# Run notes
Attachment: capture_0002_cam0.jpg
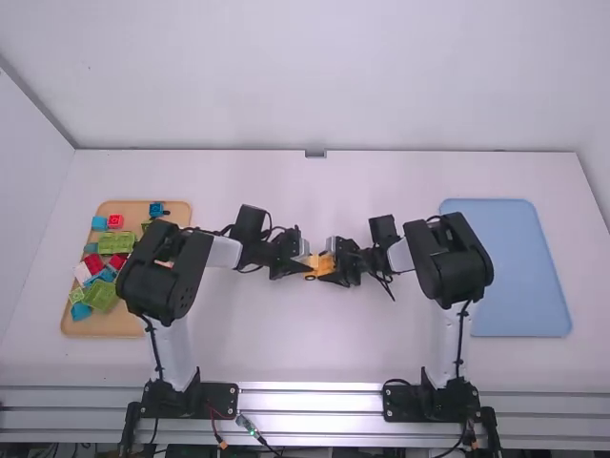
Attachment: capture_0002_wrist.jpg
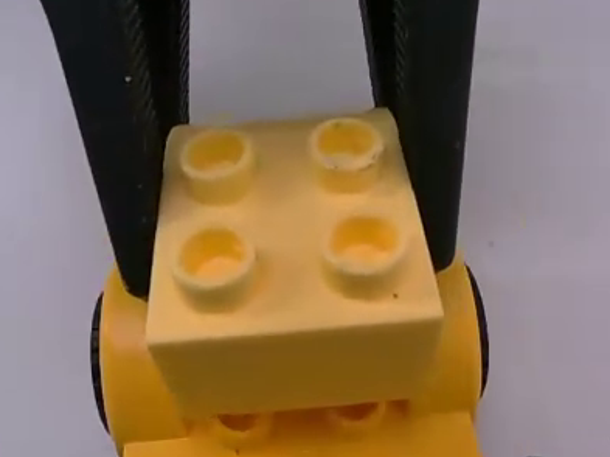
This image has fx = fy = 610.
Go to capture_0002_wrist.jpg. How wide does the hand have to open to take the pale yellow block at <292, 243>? About 1.3 inches
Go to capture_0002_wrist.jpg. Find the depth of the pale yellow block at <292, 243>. About 2.9 inches
